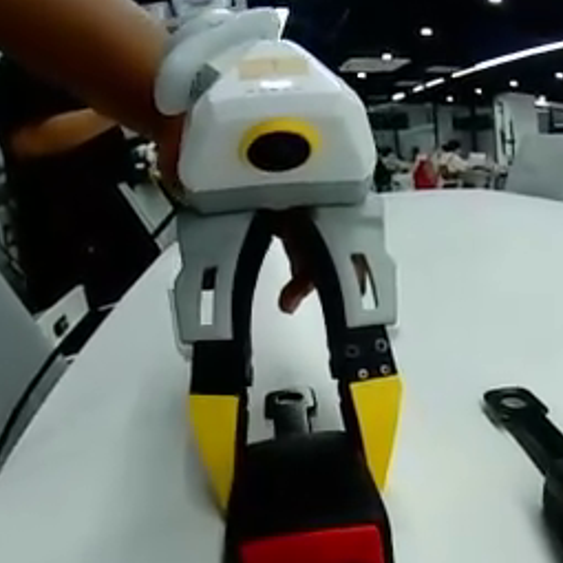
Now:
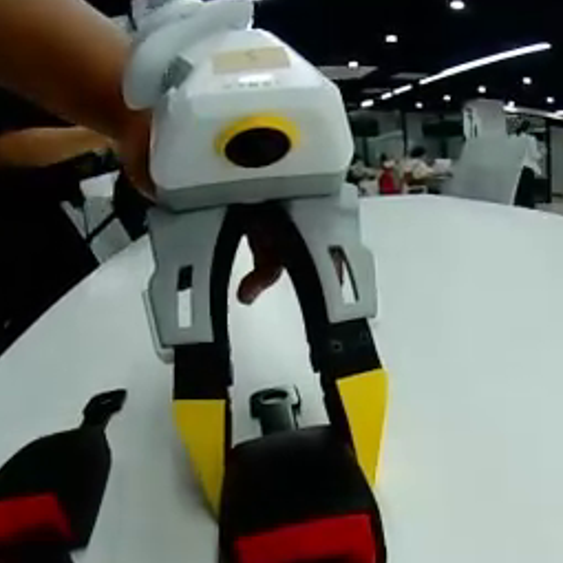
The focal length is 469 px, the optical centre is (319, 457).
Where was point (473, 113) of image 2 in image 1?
[505, 107]
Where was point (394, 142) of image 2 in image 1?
[425, 135]
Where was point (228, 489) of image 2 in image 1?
moved
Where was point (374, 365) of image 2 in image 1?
moved
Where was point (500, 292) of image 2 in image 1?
out of view
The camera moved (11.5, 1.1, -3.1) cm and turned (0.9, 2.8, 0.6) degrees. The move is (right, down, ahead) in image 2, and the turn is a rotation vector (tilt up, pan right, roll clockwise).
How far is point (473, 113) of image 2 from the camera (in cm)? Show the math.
Match in image 1: (505, 107)
Lens distortion: too large to triangulate
Estimated depth ≈ 510.1 cm
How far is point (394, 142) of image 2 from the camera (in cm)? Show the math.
Match in image 1: (425, 135)
Lens distortion: too large to triangulate
Estimated depth ≈ 571.8 cm
